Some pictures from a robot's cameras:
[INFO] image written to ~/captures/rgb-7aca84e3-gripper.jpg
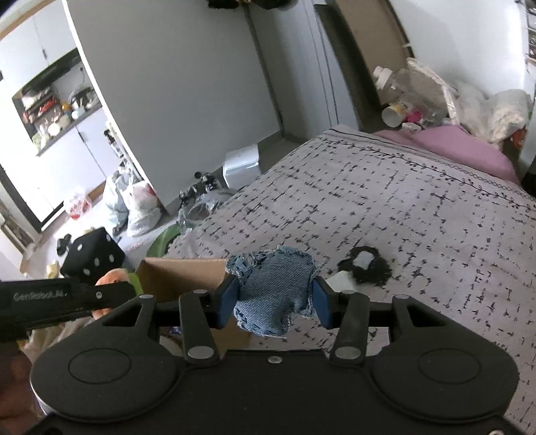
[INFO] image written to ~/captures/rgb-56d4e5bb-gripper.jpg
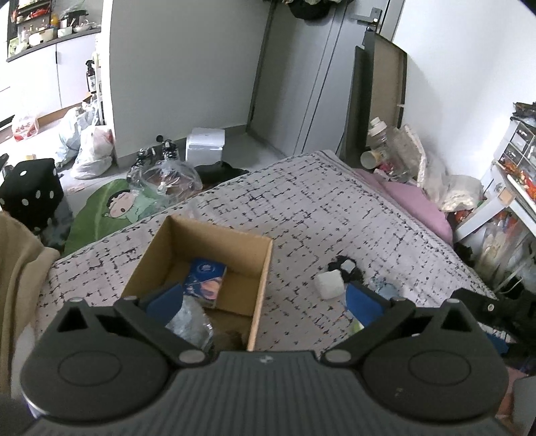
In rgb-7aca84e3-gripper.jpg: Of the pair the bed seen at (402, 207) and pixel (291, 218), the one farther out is pixel (291, 218).
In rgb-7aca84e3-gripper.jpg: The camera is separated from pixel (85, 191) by seventy-two inches.
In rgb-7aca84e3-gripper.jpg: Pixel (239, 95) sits fifty-one inches from the camera.
